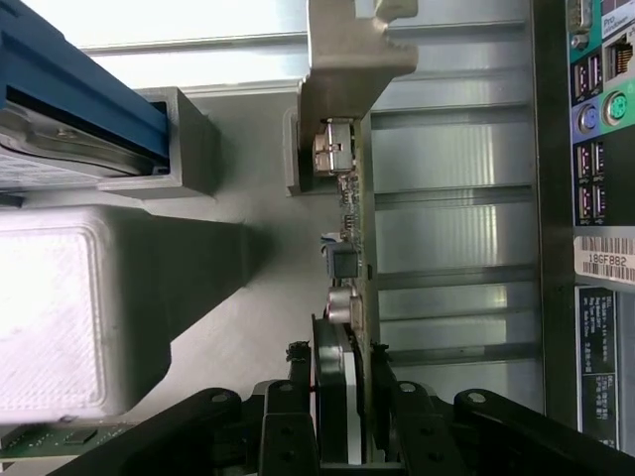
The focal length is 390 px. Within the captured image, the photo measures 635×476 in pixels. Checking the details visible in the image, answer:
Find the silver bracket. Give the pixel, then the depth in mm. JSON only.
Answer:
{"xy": [347, 59], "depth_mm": 67}

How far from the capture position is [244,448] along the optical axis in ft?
0.317

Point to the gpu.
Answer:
(364, 238)

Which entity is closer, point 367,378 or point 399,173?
point 367,378

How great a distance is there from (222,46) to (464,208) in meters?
0.145

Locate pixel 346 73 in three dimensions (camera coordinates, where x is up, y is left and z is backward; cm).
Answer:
(3.1, -0.6, -7.2)

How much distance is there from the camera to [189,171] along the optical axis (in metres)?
0.156

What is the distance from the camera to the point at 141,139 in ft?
0.425

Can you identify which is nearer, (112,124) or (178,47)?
(112,124)

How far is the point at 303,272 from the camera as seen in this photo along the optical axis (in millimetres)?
191

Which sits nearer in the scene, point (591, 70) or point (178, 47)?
point (591, 70)

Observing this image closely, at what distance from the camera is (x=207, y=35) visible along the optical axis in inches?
7.55

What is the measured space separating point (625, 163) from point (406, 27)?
114 mm

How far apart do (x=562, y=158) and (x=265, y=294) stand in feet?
0.495

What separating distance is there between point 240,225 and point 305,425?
0.118 m

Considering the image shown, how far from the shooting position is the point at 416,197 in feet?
0.638

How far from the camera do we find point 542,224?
17.8 cm

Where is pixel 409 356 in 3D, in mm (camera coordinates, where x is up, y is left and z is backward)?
(-58, -47, -199)

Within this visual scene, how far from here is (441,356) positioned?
0.198m
